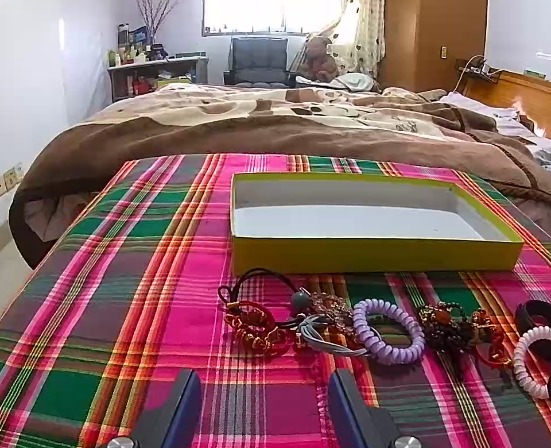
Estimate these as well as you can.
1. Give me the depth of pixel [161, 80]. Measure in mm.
2516 millimeters
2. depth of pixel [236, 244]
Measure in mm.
257 millimeters
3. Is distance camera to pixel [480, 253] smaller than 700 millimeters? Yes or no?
Yes
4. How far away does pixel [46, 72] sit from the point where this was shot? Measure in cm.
160.9 centimeters
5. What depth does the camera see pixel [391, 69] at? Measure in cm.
255.1 centimeters
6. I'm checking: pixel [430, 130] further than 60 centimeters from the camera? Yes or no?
Yes
